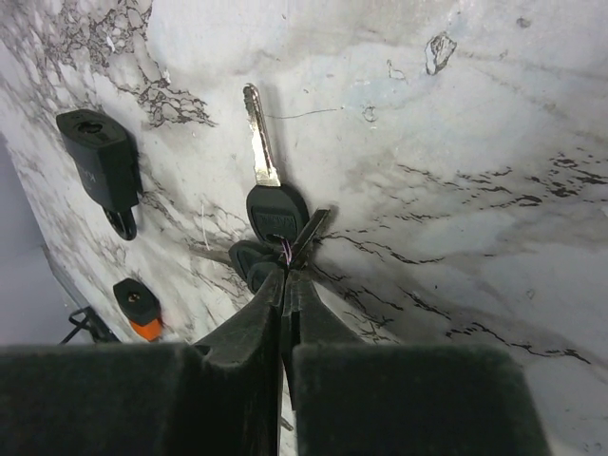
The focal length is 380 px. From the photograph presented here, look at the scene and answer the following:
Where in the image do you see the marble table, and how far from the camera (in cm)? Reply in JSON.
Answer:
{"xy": [456, 123], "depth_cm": 9.1}

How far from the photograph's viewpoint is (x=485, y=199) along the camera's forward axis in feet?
0.306

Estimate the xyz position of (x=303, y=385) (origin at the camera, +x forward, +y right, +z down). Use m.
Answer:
(0.032, 0.000, 0.013)

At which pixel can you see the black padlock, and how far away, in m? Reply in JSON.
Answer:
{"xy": [100, 161], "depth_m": 0.211}

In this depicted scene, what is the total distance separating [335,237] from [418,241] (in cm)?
3.3

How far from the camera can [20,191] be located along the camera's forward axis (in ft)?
2.050

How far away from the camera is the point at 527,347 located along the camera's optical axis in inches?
3.97

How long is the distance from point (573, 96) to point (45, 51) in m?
0.333

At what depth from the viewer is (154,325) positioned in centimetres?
32.3

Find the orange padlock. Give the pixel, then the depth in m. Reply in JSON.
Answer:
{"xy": [138, 309], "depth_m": 0.308}

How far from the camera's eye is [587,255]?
8.2 cm

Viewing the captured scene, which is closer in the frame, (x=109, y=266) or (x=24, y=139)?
(x=109, y=266)

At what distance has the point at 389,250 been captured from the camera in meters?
0.121

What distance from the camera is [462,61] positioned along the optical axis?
0.085m

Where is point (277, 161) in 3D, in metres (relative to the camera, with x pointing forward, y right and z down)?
(0.142, -0.011, -0.026)

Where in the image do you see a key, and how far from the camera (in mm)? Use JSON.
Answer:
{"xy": [275, 214], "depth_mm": 145}

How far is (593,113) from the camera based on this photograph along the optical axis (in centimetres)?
7.2

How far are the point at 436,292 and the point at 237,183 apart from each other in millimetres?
96

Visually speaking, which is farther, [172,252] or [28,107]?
[28,107]

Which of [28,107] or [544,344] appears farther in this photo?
[28,107]

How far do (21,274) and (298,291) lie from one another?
30.76 inches
